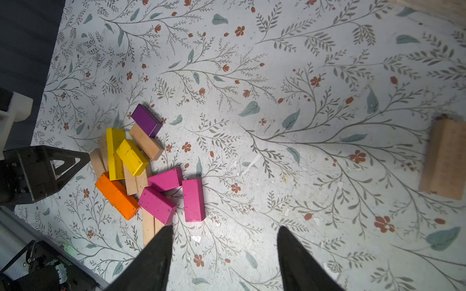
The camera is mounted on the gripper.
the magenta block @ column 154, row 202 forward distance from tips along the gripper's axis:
0.129m
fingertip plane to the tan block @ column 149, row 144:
0.196m
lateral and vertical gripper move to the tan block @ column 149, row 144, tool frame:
left 0.138m and down 0.046m
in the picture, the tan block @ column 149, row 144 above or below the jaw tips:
above
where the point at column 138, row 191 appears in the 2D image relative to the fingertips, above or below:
above
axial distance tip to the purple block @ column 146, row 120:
0.219m
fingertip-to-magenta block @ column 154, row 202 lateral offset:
left 0.114m
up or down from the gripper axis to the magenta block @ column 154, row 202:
down
